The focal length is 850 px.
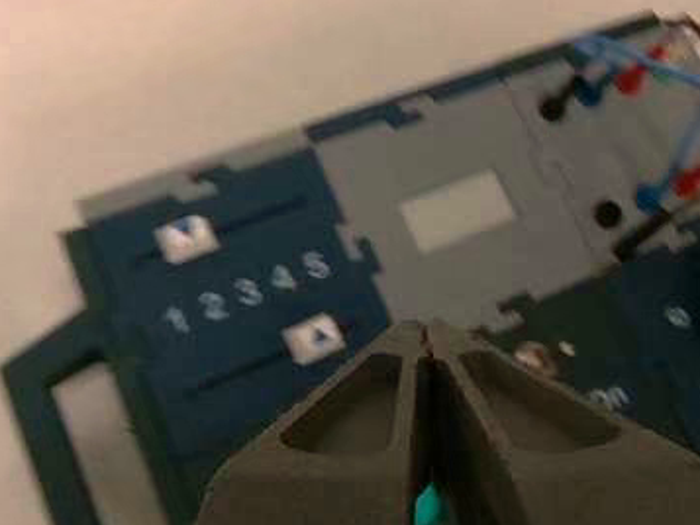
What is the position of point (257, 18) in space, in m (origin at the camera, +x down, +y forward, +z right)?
(-0.138, 0.473, -0.052)

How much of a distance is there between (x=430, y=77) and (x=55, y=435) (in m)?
0.286

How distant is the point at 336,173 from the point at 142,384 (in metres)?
0.118

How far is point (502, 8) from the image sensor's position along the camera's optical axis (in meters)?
0.509

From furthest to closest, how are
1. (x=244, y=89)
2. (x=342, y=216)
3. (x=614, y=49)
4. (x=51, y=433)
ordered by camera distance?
1. (x=244, y=89)
2. (x=614, y=49)
3. (x=342, y=216)
4. (x=51, y=433)

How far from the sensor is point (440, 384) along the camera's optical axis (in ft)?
0.410

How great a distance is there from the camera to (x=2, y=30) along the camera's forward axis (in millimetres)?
441

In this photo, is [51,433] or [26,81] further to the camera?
[26,81]

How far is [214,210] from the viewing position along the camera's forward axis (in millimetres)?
349

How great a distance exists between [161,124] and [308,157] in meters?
0.117

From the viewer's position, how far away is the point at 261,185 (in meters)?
0.357

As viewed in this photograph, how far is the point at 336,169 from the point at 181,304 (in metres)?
0.088

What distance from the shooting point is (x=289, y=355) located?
0.340 m

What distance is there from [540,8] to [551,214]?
192 mm

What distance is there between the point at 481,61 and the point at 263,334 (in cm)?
24.2

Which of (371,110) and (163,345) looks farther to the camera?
(371,110)

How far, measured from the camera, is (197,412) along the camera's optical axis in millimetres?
327

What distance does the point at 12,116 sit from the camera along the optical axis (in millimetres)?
430

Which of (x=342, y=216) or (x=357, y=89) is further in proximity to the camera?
(x=357, y=89)

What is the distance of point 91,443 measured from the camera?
37.8 centimetres

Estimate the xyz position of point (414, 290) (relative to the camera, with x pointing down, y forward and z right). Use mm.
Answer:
(11, 359, 27)

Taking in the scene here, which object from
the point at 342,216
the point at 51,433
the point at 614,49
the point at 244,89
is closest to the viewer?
the point at 51,433

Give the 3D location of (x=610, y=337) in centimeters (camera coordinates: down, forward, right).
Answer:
(3.3, 37.1, 11.4)
